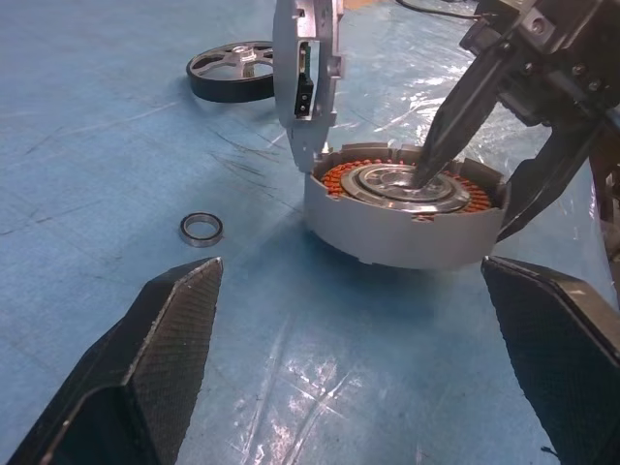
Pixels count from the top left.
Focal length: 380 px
The distance from the lid at pixel (307, 81) to pixel (96, 145) is 13.3 centimetres.
The distance from pixel (456, 274) to pixel (66, 47) is 31.6 centimetres.
The distance from pixel (133, 110) to pixel (446, 163) is 19.3 centimetres.
The distance from pixel (465, 103) to pixel (337, 331) is 11.0 centimetres.
Relative to the camera, pixel (66, 47) sits at a depth of 28.1 centimetres.
